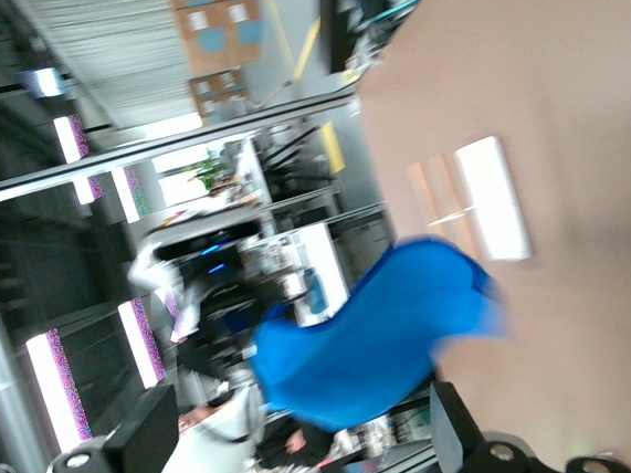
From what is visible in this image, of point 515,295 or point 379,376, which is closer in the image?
point 379,376

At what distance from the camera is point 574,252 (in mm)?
670

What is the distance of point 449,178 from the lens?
3.094 feet

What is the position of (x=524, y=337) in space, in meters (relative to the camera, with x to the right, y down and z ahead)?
(0.432, 0.209, 0.864)

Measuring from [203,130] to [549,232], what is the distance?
0.910 metres

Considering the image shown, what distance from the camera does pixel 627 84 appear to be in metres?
0.504

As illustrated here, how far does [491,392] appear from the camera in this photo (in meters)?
1.069

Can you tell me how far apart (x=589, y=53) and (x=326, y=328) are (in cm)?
55.3

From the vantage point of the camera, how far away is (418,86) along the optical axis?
0.959 m

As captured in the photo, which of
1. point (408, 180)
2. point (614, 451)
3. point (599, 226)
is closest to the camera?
point (599, 226)

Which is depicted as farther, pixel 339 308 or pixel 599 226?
pixel 599 226

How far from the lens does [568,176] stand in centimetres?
63.3

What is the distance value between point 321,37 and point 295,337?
1.049 metres

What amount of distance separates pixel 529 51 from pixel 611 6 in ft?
0.455

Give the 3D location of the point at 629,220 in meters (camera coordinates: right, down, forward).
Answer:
(0.426, -0.022, 0.558)

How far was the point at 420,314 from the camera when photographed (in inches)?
8.60

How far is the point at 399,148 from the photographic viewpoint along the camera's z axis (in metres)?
1.143

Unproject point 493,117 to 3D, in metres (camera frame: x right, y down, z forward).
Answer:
(0.319, -0.213, 0.751)

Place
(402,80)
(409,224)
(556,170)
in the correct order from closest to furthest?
(556,170)
(402,80)
(409,224)

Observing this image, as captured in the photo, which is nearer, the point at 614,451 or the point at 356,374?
the point at 356,374

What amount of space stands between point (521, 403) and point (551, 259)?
41.6 cm

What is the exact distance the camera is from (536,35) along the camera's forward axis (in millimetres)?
610

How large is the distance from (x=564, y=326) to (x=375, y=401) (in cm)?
66.8
